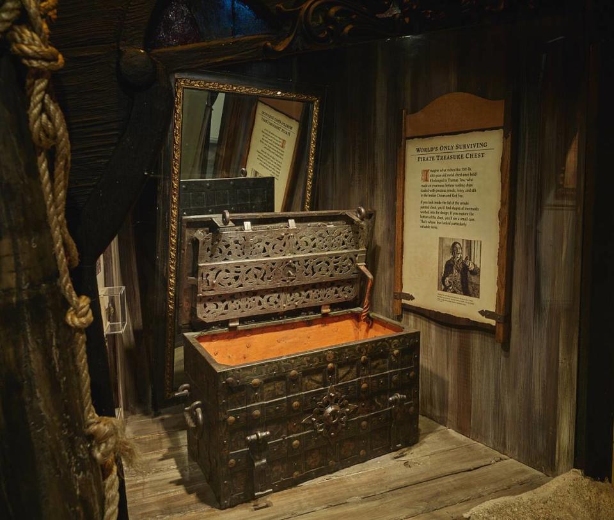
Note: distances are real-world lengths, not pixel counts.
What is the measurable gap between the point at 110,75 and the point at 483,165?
62.2 inches

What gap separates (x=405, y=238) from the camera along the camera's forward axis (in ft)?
8.09

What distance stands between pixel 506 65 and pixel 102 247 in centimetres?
167

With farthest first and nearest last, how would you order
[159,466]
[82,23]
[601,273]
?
[159,466], [601,273], [82,23]

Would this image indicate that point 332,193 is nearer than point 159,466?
No

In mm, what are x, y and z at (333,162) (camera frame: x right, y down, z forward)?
(135, -494, 2791)

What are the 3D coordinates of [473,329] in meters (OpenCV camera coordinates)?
(0.67, 0.28, 2.22)

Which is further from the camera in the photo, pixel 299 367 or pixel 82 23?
pixel 299 367

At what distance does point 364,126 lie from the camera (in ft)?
8.67

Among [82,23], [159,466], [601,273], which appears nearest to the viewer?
[82,23]

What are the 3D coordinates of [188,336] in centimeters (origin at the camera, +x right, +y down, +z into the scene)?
(-47, 30, 217)

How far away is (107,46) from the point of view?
2.82 feet

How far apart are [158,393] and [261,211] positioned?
97 cm

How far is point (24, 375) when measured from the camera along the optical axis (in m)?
0.74

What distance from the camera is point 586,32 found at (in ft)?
5.70

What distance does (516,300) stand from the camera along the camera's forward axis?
2.05 metres

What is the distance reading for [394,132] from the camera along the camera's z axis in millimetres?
2492

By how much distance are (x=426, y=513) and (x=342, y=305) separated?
102 cm

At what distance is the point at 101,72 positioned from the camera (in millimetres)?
864

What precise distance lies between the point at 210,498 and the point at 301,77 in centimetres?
187

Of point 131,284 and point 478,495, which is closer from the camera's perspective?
point 478,495

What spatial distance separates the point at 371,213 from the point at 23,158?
73.8 inches

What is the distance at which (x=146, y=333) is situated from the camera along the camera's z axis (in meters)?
2.60
